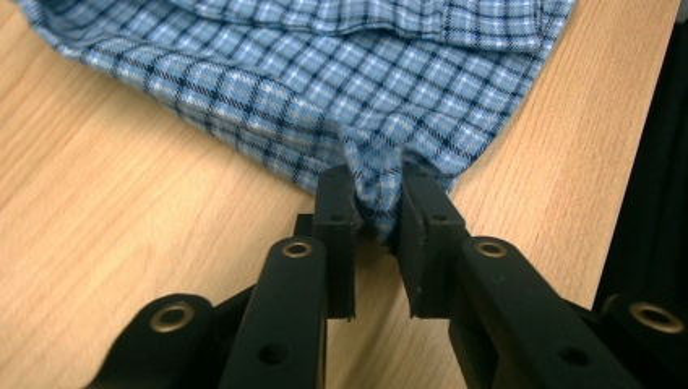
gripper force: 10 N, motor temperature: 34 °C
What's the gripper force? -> 10 N
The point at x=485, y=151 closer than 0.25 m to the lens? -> yes
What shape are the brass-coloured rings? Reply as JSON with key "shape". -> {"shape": "round"}
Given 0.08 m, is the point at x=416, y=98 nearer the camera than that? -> no
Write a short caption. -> A robot gripper pinches the edge of a blue plaid cloth on a wooden table.
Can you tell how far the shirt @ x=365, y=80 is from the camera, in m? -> 0.116 m
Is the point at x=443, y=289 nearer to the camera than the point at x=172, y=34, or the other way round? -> the point at x=443, y=289
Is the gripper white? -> No, it's black.
